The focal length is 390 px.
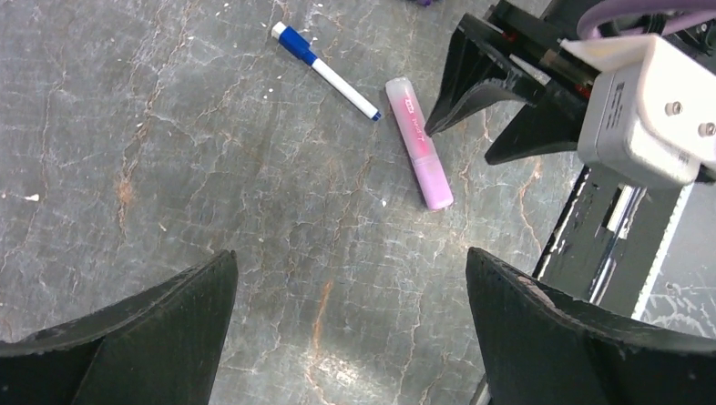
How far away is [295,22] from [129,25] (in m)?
0.127

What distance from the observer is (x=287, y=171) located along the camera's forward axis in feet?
1.045

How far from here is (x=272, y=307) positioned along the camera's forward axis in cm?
30.5

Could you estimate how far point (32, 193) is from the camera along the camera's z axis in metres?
0.268

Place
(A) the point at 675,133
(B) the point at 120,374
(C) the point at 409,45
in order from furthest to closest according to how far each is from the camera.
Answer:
1. (C) the point at 409,45
2. (A) the point at 675,133
3. (B) the point at 120,374

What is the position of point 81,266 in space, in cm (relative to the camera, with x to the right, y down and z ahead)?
(-19.4, 4.5, 27.2)

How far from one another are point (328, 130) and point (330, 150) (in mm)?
17

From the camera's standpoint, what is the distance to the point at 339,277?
0.321m

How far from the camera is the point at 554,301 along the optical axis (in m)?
0.093

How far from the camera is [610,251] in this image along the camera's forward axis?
1.301 feet

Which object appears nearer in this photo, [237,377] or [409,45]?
[237,377]

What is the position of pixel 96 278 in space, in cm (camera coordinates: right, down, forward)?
(-18.5, 5.4, 27.4)

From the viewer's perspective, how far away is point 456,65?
0.273 meters

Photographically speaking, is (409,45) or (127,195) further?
(409,45)

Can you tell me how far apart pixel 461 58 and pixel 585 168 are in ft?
0.724

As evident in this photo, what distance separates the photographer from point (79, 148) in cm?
27.9

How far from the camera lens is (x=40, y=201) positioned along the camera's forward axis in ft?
0.883

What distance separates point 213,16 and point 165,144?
4.35 inches

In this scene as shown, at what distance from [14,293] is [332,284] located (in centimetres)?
21.9

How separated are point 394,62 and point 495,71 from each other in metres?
0.148

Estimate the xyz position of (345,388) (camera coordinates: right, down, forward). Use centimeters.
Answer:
(-1.0, 15.0, 31.4)

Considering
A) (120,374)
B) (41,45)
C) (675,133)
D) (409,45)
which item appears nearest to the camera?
(120,374)

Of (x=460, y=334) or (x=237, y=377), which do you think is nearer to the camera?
(x=237, y=377)
